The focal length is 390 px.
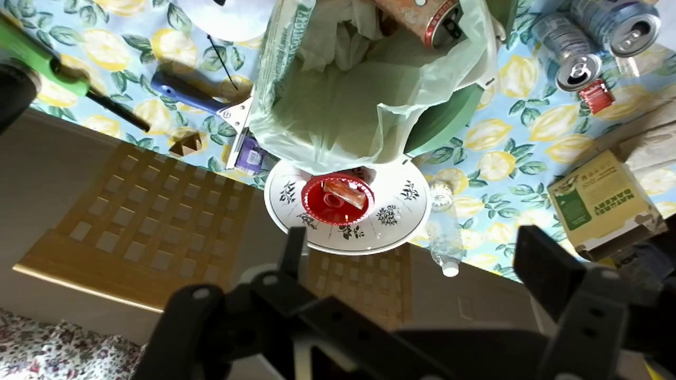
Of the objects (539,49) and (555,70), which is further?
(539,49)

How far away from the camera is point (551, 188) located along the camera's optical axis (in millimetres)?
782

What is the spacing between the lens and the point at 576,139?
707 mm

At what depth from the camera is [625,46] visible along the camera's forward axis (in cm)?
47.1

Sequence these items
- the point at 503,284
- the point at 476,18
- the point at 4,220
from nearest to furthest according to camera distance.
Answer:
1. the point at 476,18
2. the point at 4,220
3. the point at 503,284

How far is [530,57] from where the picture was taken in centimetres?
60.8

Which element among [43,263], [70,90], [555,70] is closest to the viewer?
[555,70]

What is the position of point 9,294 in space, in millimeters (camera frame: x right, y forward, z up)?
(-986, 1171, -313)

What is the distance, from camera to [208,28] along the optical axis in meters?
0.589

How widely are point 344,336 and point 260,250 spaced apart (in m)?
1.465

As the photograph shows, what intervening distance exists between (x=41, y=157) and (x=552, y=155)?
5.348 ft

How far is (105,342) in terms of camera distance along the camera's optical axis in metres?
1.189

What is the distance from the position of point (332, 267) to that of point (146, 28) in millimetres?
782

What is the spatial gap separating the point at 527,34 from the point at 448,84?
0.300 meters

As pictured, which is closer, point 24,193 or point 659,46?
point 659,46

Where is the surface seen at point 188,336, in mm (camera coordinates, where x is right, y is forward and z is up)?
(-35, 90, -34)

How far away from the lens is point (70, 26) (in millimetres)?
623

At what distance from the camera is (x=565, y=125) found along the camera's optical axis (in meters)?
0.689

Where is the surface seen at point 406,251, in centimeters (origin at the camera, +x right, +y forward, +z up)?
(22.8, 129.6, -20.6)

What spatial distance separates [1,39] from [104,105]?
16.6 cm

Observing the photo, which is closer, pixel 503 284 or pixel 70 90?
pixel 70 90

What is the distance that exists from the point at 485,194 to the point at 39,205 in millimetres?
1413

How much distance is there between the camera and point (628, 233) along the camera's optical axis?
62.9 cm
